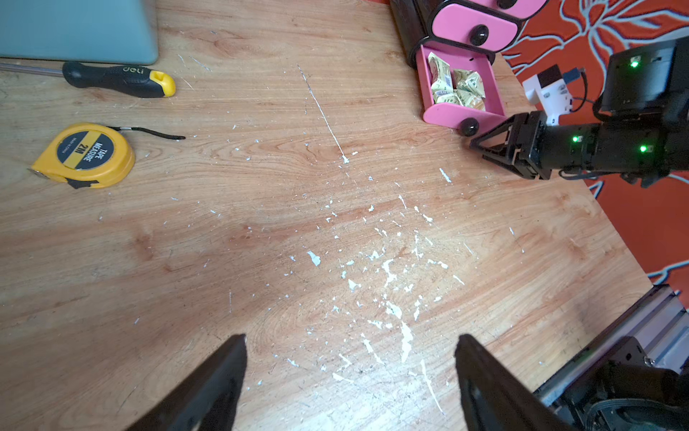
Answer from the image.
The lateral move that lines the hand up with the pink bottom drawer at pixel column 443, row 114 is one hundred sixty-five millimetres right.
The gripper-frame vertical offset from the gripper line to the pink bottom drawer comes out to thirty-six millimetres up.
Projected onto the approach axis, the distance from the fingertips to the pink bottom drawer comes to three hundred seventy-six millimetres.
